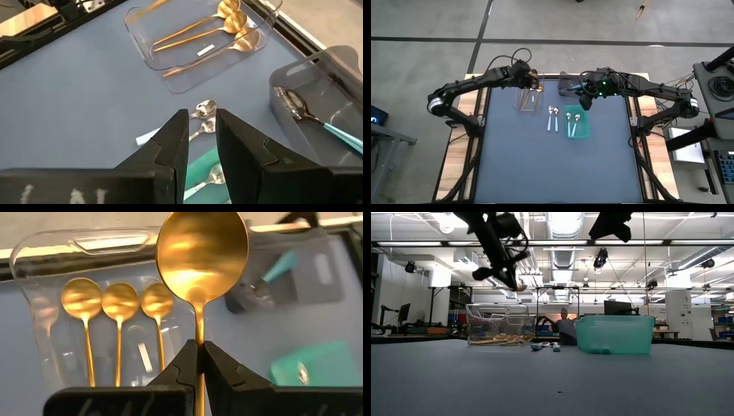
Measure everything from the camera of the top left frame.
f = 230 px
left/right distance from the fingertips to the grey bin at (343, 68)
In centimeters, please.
Right by 23.8 centimeters.
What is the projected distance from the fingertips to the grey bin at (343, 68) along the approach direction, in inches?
9.8 inches.
